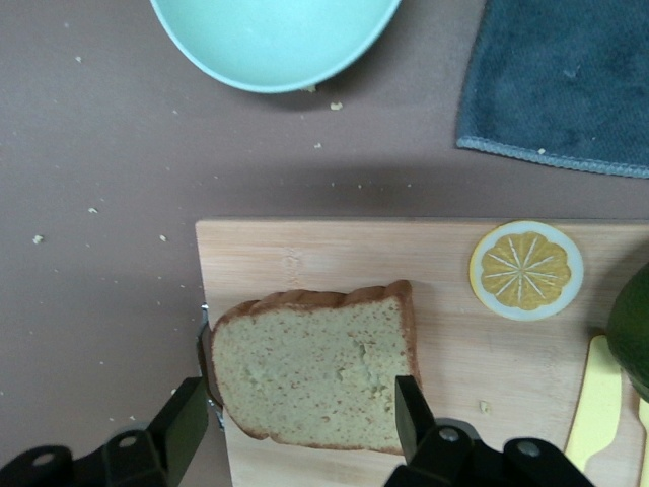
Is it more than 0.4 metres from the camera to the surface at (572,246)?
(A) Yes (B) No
(B)
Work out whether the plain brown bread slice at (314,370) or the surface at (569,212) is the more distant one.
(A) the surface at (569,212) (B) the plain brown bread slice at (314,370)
(B)
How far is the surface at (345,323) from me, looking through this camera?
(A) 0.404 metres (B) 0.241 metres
(B)
